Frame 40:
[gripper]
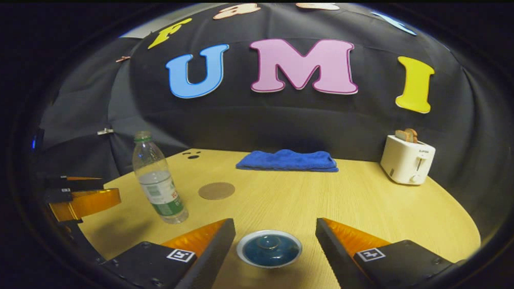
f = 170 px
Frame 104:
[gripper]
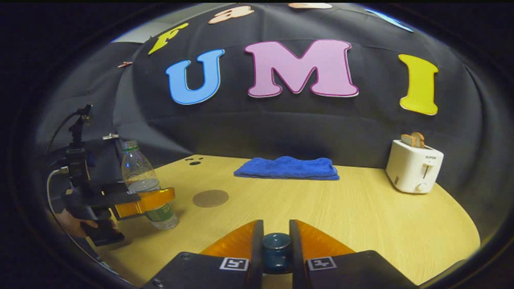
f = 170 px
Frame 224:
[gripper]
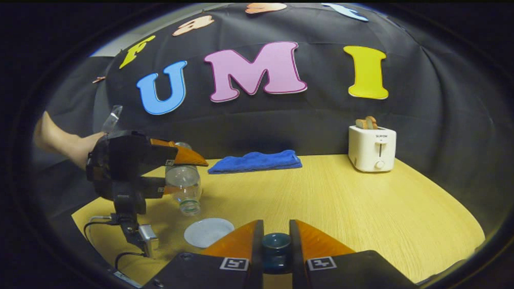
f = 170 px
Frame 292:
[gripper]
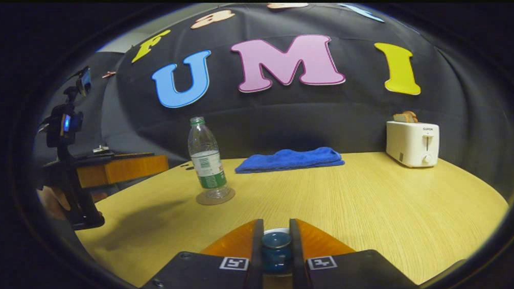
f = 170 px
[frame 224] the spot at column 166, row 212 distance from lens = 35.9 cm
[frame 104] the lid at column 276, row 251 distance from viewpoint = 8.7 cm
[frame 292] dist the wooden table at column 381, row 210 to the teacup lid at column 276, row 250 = 23.3 cm
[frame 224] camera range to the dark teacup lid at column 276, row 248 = 8.8 cm
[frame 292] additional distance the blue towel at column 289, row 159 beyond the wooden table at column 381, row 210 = 34.0 cm
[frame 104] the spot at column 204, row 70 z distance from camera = 62.6 cm
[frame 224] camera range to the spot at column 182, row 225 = 29.7 cm
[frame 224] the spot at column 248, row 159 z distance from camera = 66.2 cm
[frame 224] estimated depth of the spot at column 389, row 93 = 45.5 cm
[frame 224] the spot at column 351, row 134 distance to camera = 51.9 cm
